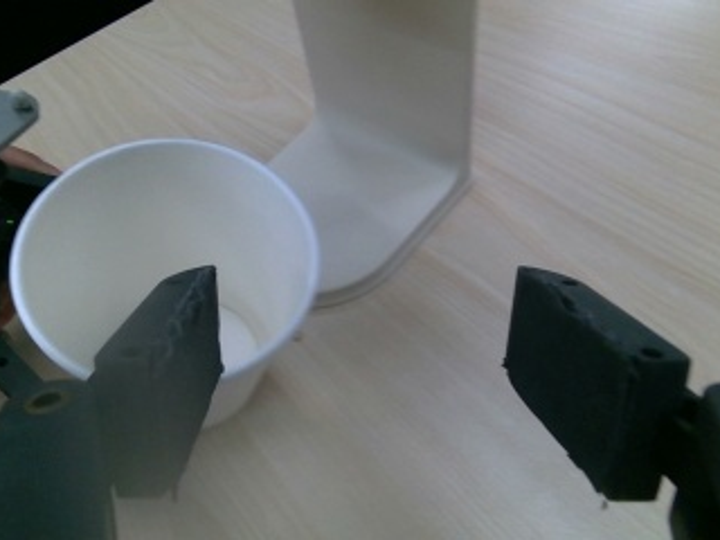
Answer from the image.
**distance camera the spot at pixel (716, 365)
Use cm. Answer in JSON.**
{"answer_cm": 19.7}

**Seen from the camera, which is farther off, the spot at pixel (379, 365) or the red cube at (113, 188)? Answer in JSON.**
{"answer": null}

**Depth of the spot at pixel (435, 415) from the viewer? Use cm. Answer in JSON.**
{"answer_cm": 19.8}

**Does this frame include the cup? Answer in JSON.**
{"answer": true}

